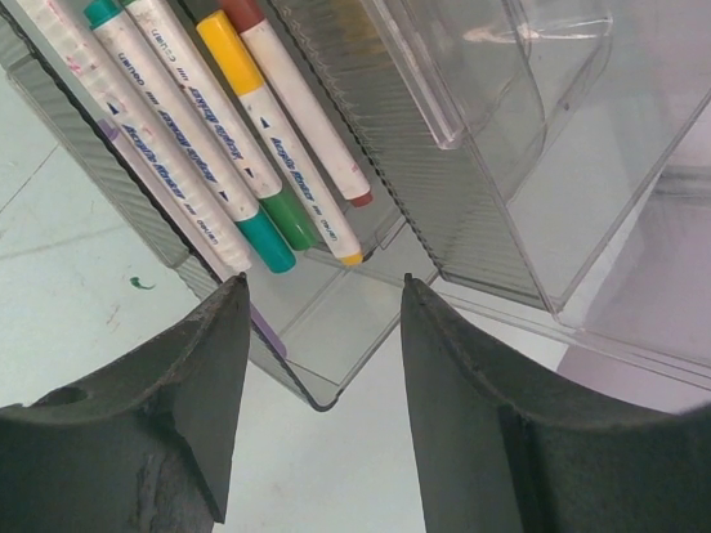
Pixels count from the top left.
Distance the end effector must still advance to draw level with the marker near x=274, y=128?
8.7 centimetres

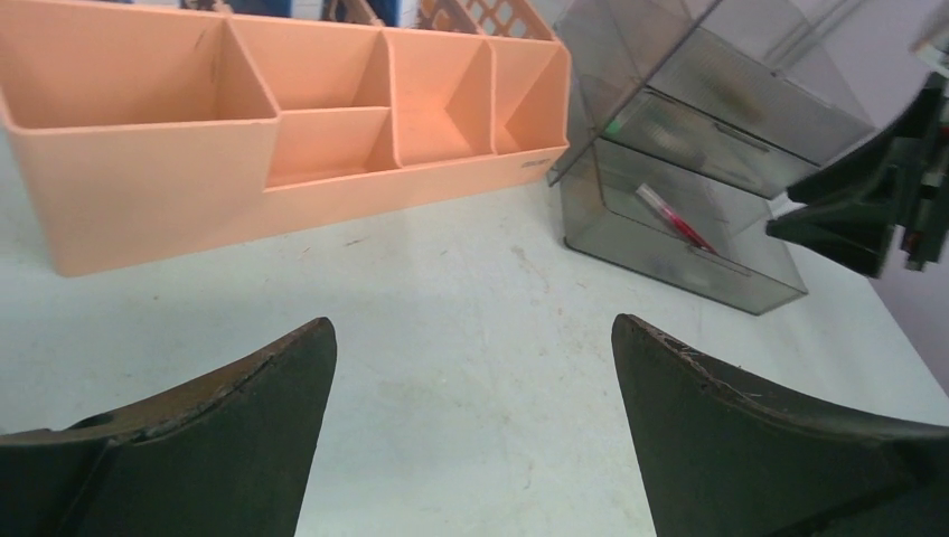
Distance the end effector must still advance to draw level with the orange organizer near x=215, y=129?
7.4 centimetres

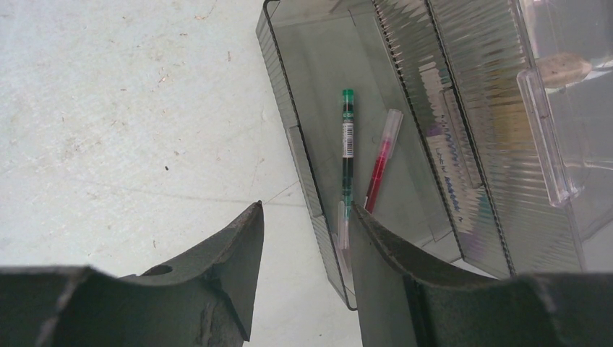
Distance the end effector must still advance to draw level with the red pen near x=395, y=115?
13.7 centimetres

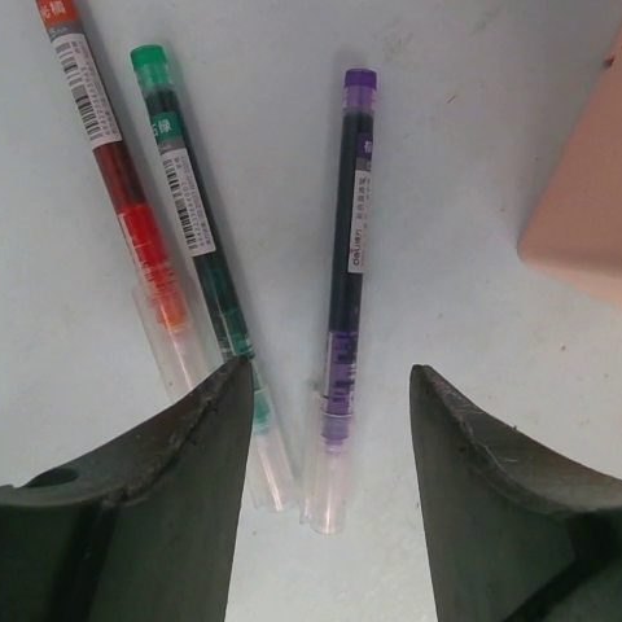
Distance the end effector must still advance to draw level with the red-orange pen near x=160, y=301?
2.4 centimetres

